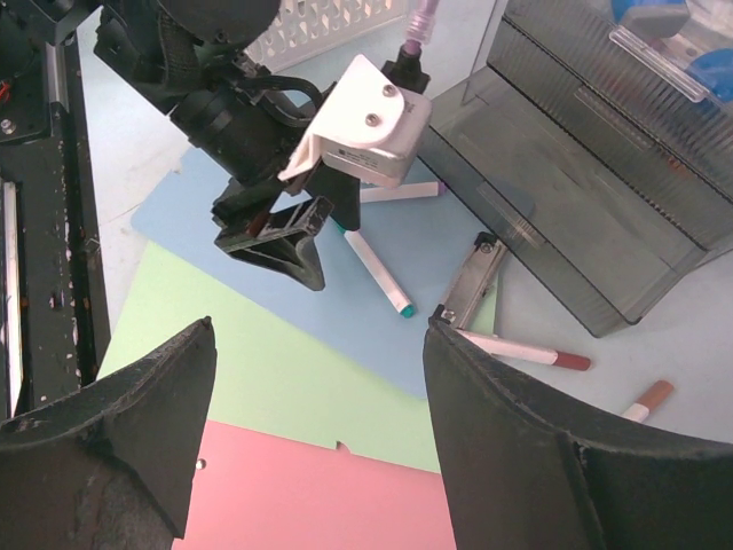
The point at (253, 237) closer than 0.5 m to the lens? Yes
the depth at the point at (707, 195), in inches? About 14.2 in
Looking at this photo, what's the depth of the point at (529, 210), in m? About 0.436 m
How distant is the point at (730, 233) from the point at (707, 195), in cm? About 3.2 cm
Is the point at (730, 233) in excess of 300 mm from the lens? Yes
